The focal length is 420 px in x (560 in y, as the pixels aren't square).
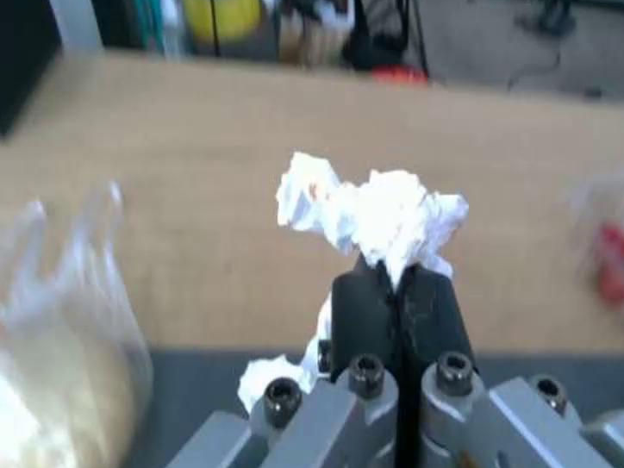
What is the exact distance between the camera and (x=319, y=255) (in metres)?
0.339

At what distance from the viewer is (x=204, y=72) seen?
0.485m

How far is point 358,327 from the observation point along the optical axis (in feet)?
0.356

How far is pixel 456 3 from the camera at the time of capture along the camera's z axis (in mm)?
2627

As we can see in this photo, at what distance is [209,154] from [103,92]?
13.2 centimetres

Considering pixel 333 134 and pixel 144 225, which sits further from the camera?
pixel 333 134

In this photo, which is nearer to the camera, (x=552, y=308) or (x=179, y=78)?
(x=552, y=308)

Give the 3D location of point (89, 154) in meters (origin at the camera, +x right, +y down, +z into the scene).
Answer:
(-0.196, -0.052, 0.392)

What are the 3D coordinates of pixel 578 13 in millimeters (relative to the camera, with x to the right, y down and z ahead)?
(1817, -1129, 2753)

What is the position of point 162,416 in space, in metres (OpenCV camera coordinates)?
(-0.090, 0.083, 0.258)

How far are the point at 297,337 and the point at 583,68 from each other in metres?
2.710

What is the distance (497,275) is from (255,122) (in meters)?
0.258

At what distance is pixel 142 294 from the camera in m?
0.310

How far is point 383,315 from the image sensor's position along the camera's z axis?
111 millimetres

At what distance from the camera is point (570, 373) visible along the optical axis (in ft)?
0.938

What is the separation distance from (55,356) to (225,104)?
0.276 m

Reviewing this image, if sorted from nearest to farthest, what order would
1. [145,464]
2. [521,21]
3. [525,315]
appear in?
[145,464] → [525,315] → [521,21]

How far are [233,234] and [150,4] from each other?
481mm

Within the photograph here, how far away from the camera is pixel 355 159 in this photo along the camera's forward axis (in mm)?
412

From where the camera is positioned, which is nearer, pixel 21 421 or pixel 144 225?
pixel 21 421

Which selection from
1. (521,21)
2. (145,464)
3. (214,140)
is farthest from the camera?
(521,21)

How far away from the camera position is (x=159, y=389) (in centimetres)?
26.9
